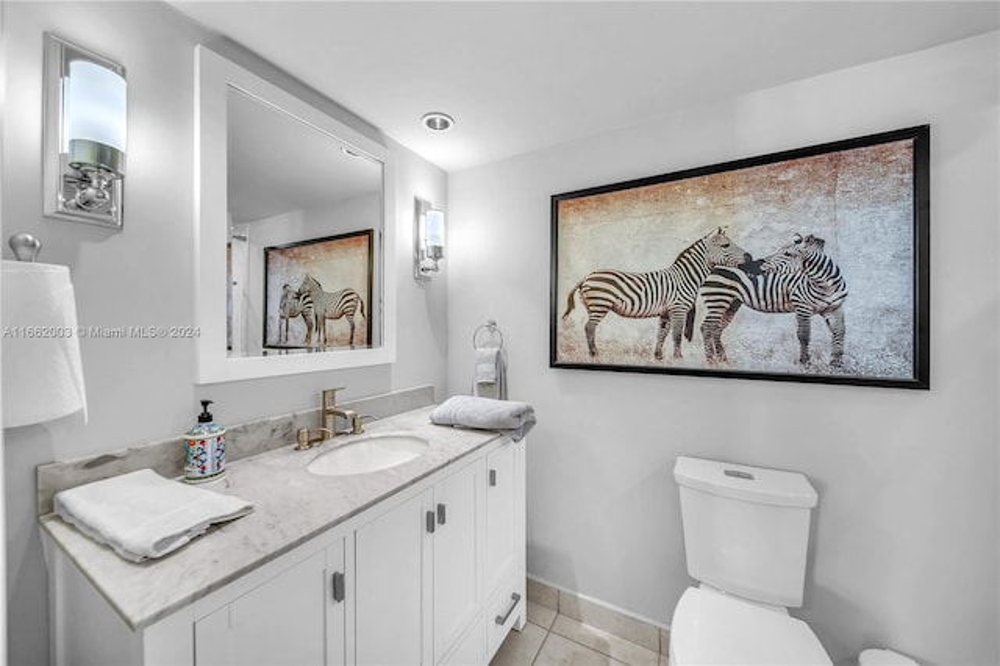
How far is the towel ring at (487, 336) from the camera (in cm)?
217.6
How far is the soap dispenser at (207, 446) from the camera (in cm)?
117.0
